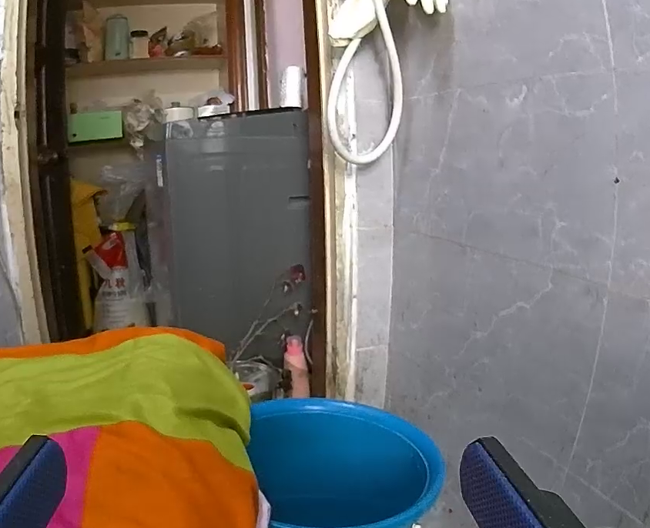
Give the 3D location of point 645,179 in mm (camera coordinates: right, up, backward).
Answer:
(417, 115, -501)

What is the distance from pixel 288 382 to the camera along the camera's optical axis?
50.66 inches

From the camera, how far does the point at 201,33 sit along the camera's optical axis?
2.064 metres

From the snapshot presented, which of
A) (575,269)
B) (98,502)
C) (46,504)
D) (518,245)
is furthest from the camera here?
(518,245)

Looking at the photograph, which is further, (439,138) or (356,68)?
(356,68)

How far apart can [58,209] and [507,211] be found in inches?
58.69

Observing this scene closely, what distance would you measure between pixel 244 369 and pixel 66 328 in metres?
0.789

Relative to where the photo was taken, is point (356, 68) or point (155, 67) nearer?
point (356, 68)

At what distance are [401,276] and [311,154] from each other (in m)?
0.370

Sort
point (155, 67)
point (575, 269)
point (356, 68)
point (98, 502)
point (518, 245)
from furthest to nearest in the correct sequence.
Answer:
1. point (155, 67)
2. point (356, 68)
3. point (518, 245)
4. point (575, 269)
5. point (98, 502)

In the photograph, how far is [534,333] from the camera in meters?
0.718

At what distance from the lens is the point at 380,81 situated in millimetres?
1038

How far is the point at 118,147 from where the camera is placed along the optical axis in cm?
188.3

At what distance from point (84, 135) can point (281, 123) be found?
3.226ft

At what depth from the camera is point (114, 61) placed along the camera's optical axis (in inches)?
74.50

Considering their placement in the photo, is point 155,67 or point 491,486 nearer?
point 491,486

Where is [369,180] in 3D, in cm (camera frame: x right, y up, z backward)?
(10.4, 19.2, -107.9)

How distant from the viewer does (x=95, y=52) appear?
1.849m

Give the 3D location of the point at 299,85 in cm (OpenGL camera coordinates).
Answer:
(-6.7, 55.2, -139.4)

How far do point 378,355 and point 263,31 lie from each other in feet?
5.030

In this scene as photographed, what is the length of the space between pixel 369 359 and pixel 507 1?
870 mm

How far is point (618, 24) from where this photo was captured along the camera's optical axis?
0.485 m

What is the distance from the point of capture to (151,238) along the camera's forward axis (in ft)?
5.396
